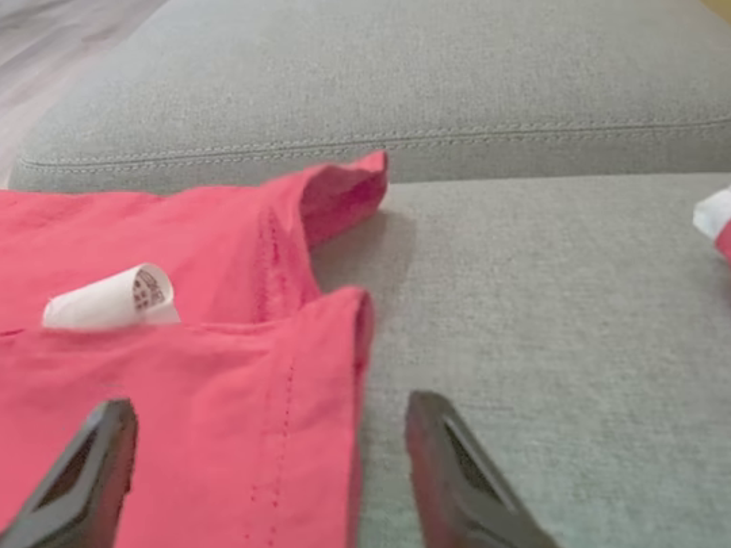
1. What's the spatial distance between the spot at pixel (x=375, y=508) and the spot at pixel (x=325, y=110)? Measure in mm. Just the number.
352
2. I'd like the distance from the camera to the spot at pixel (x=375, y=508). Measure in mm. Just the number.
134
3. What is the depth value of the spot at pixel (x=293, y=137)? Measure in mm. Just the number.
440
4. Q: distance between the spot at pixel (x=293, y=137) and the spot at pixel (x=393, y=402)? Measure in mm. Just the number.
307
5. Distance of the spot at pixel (x=393, y=402) from the lens? Measure in mm. Just the number.
161
6. Which one is more in the foreground, the spot at pixel (x=325, y=110) or the spot at pixel (x=590, y=521)?
spot at pixel (x=590, y=521)
7. Is the spot at pixel (x=622, y=430) less than 260 millimeters away from where the picture was taken?
yes
